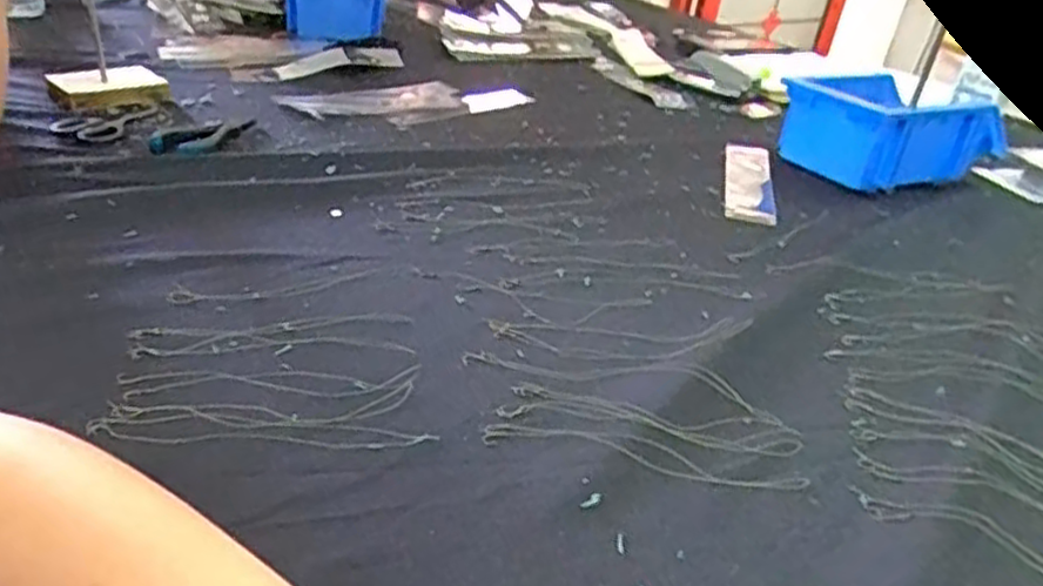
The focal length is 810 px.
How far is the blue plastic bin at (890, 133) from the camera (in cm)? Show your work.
Edges: (778, 138), (1004, 124)
Real span ≈ 22.0 cm
Span in the image = sqrt((1004 - 778)^2 + (138 - 124)^2) = 226 px
Distance from the camera = focal length * real span / span in the image = 810 * 22.0 / 226 = 78.8 cm
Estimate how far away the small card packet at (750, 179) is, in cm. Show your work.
Edges: (751, 146), (750, 223)
Real span ≈ 7.1 cm
Span in the image = sqrt((751 - 750)^2 + (223 - 146)^2) = 77 px
Distance from the camera = focal length * real span / span in the image = 810 * 7.1 / 77 = 74.7 cm
